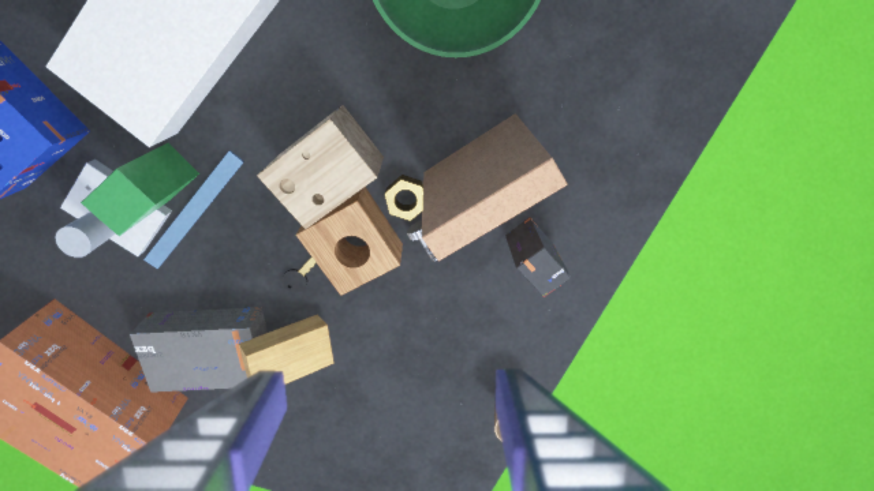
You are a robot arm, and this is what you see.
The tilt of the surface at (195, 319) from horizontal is 90 deg.
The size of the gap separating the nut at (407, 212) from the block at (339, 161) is 2 centimeters.
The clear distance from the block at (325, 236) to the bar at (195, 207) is 7 centimeters.
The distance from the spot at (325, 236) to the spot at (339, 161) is 7 centimeters.
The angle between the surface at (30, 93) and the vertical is 0 deg.
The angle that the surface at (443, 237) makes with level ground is 0 deg.
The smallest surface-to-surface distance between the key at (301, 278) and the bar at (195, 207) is 9 centimeters.
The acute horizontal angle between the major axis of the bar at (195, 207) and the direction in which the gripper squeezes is 47 deg.
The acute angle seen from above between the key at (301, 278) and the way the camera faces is 54 deg.
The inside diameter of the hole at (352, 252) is 3 centimeters.
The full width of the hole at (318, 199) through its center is 1 centimeter.
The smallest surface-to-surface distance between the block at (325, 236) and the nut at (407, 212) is 1 centimeter.
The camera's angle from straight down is 25 deg.
